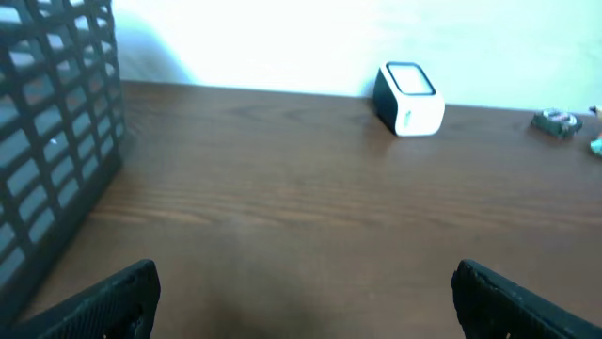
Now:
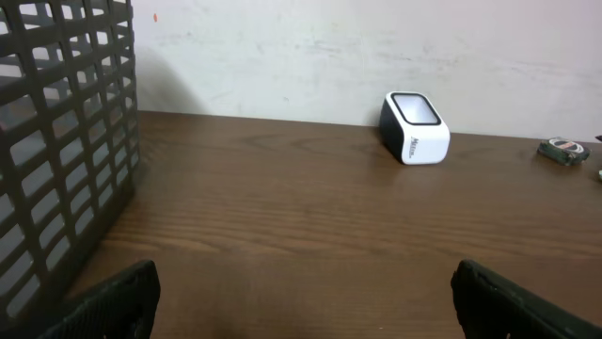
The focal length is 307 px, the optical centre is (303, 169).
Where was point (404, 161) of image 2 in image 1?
[398, 133]
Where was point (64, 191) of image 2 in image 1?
[43, 162]
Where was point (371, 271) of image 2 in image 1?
[363, 242]
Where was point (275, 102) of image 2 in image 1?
[266, 71]
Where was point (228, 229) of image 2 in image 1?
[219, 201]
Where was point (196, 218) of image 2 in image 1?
[186, 191]
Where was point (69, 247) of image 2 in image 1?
[53, 219]
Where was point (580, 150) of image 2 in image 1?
[573, 121]
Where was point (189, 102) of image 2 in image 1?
[176, 71]
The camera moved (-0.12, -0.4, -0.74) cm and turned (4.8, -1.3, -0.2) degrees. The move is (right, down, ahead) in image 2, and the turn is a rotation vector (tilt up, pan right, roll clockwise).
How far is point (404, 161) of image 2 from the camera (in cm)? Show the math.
Same point in image 1: (398, 133)
Lens distortion: small
With the camera's turn undone = (398, 133) rotated by (-4.8, 1.3, 0.2) degrees = (405, 159)
Parallax in y = 159 - 161 = -2 px, too small to triangulate
Estimated depth ~ 50.1 cm
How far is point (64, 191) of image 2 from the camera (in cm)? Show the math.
Same point in image 1: (43, 162)
Lens distortion: small
With the camera's turn undone = (43, 162) rotated by (-4.8, 1.3, 0.2) degrees = (54, 187)
Parallax in x = 54 - 64 = -10 px
Pixels from centre = 54 - 303 = -249 px
Depth = (focal length * move right - pixels from centre * move ahead) / parallax = (307 * (-0.12) - (-249) * (-0.74)) / (-10) = (-36.84 - 184.26) / (-10) = -221.1 / (-10) = 22.1 cm
